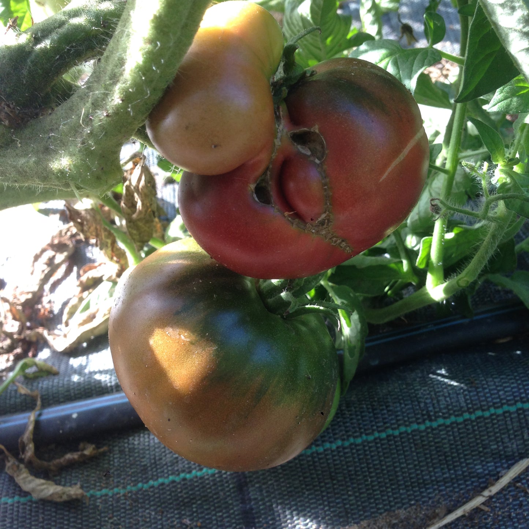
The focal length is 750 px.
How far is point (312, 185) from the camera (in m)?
0.25
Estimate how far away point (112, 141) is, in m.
0.23
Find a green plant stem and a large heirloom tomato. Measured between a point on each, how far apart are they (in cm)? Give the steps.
Green plant stem: pixel (447, 190), depth ≈ 36.4 cm
Large heirloom tomato: pixel (316, 177), depth ≈ 25.0 cm
Offset across the image ≈ 7.2 cm
Depth offset = 36.4 − 25.0 = 11.4 cm
Total distance = √(offset across the image² + depth offset²) = √(7.2² + 11.4²) = 13.5 cm
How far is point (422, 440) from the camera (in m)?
0.40
